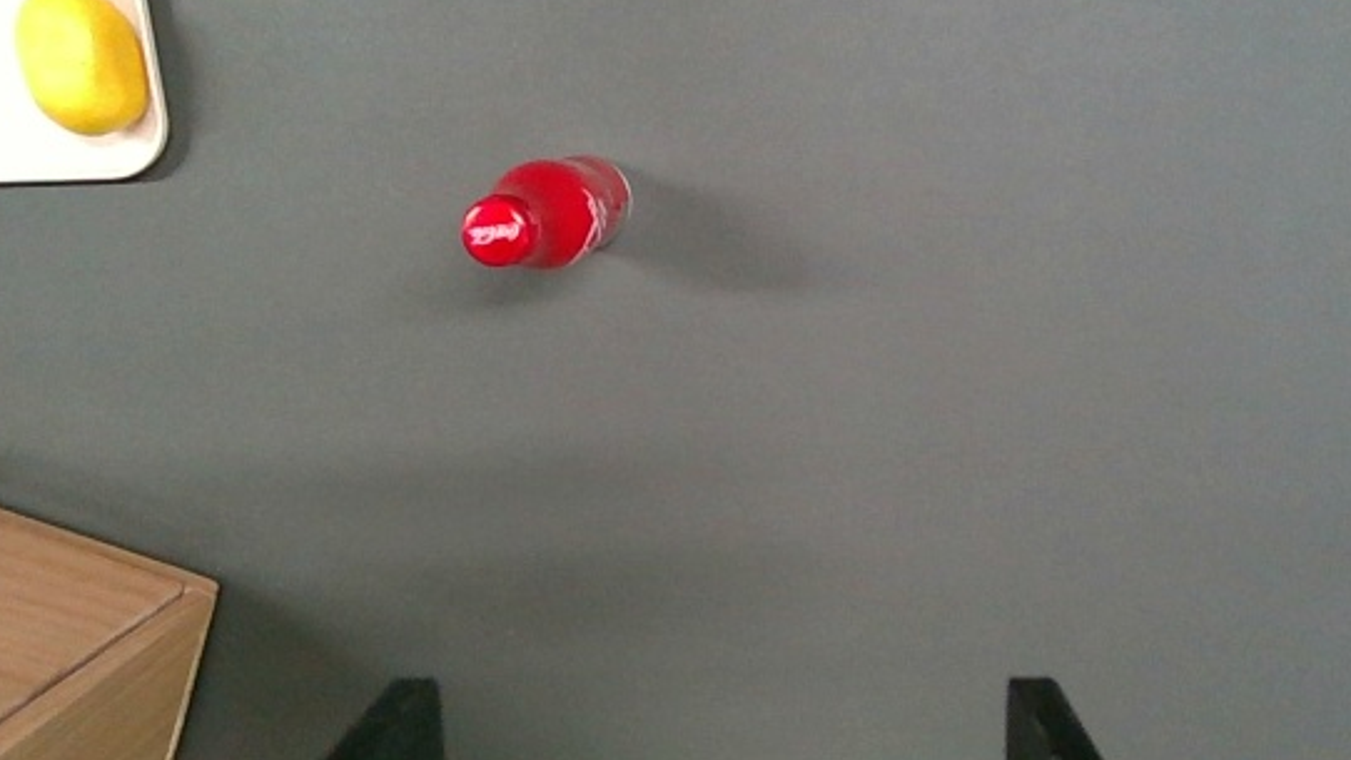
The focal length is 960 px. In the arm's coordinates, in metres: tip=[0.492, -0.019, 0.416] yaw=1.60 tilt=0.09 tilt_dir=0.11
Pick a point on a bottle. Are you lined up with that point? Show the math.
Bottle: at (554, 210)
Going straight down, the gripper lands at: (755, 299)
Gap right in the picture ≈ -0.084 m
Gap up in the picture ≈ 0.063 m
Picture right, in the arm's axes = (cos(yaw), sin(yaw)) = (cos(1.60), sin(1.60)) = (-0.029, 1.000)
Picture up, in the arm's axes = (-sin(yaw), cos(yaw)) = (-1.000, -0.029)
Move = gap right × picture right + gap up × picture up = -0.084 × (-0.029, 1.000) + 0.063 × (-1.000, -0.029) = (-0.061, -0.086) m
Target = tip + move = (0.492, -0.019) + (-0.061, -0.086) = (0.431, -0.105) m
Distance to move = √((-0.061)² + (-0.086)²) = 0.105 m
Lined up (within 0.02 m)? 0.105 ≥ 0.02, so no
